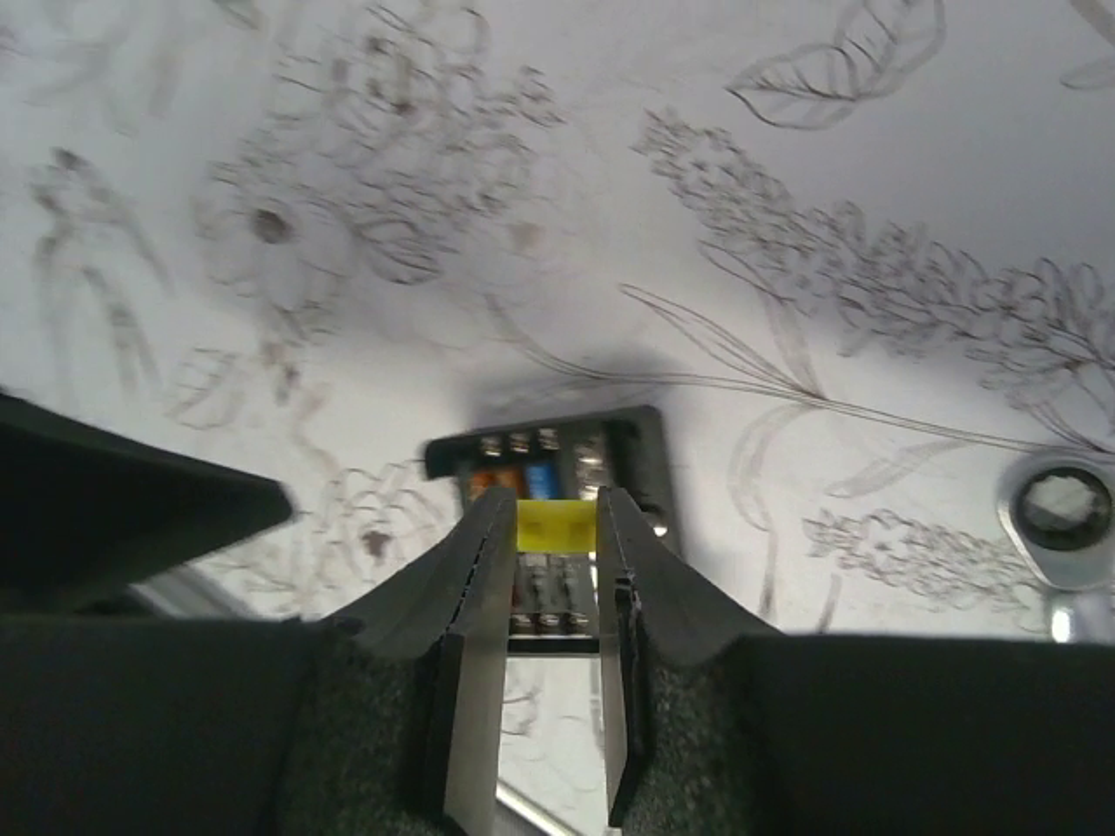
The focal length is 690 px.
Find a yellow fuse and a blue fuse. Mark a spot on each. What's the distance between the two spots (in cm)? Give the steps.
Yellow fuse: at (560, 526), depth ≈ 14.9 cm
Blue fuse: at (544, 486), depth ≈ 24.3 cm
Difference in the image plane ≈ 0.6 cm
Depth difference = 24.3 - 14.9 = 9.4 cm
Total distance = √(difference in the image plane² + depth difference²) = √(0.6² + 9.4²) = 9.4 cm
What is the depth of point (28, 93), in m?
0.364
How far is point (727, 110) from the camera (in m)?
0.234
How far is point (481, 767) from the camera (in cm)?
8.8
